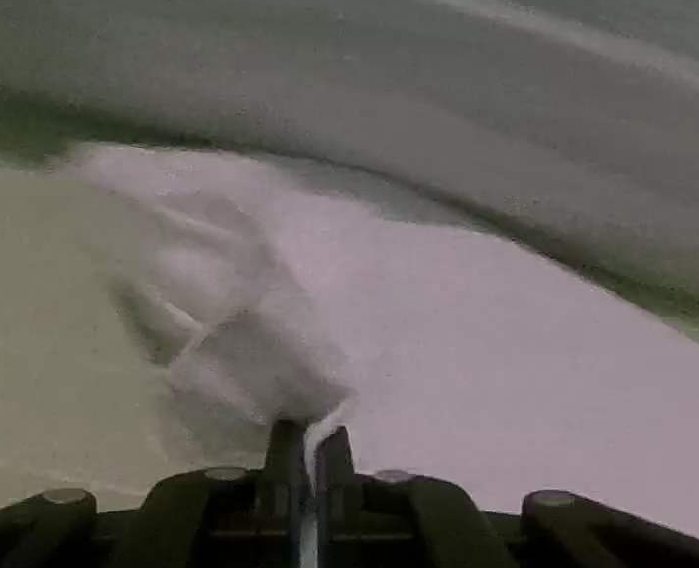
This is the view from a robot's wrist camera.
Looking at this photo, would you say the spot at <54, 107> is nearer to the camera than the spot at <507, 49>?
no
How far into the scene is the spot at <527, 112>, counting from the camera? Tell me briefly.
The depth is 0.259m.
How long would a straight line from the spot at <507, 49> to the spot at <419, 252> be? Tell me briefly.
They're about 0.101m apart.
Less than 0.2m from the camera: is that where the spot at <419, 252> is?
no
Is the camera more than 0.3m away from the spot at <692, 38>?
no
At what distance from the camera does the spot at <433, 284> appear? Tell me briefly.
Estimated at 0.305m.
